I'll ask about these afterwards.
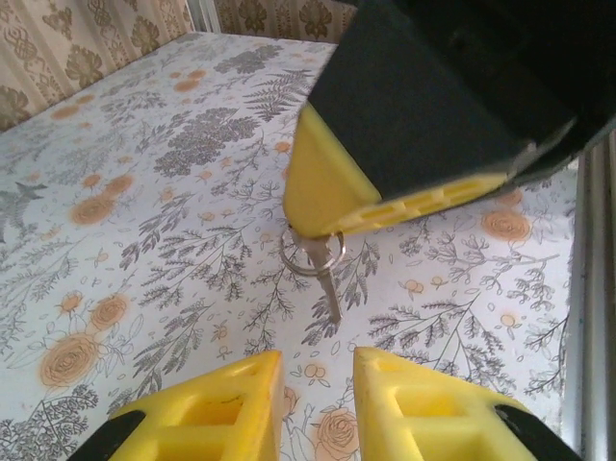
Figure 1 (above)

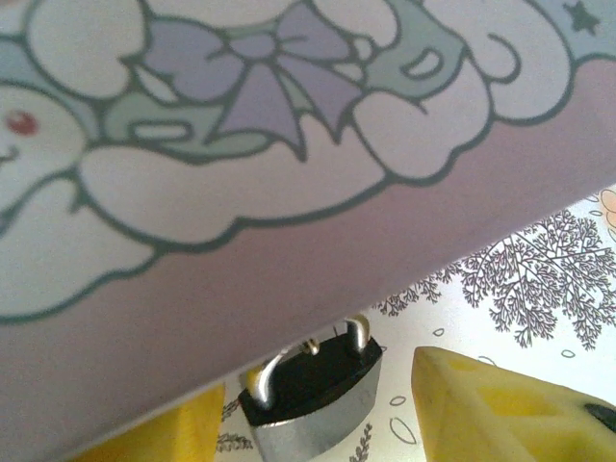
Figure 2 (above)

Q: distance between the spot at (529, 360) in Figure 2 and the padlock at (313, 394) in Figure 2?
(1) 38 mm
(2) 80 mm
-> (2) 80 mm
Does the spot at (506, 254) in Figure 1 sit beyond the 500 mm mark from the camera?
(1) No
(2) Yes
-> (1) No
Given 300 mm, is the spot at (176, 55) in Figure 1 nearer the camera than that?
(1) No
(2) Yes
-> (1) No
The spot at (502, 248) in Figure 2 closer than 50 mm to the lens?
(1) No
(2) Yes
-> (1) No
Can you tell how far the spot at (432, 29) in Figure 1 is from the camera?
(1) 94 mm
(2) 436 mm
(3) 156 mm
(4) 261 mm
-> (1) 94 mm
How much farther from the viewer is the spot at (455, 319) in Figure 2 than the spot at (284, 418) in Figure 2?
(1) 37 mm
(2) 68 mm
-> (1) 37 mm
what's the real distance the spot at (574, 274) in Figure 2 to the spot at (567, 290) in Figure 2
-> 7 mm.
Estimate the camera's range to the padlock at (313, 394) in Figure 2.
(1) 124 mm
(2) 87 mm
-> (2) 87 mm
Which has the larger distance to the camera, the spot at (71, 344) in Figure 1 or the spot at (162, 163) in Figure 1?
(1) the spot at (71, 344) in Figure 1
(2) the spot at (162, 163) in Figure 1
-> (2) the spot at (162, 163) in Figure 1
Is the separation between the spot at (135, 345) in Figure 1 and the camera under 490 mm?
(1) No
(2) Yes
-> (2) Yes
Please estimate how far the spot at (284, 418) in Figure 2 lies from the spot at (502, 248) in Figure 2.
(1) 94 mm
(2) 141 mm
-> (1) 94 mm
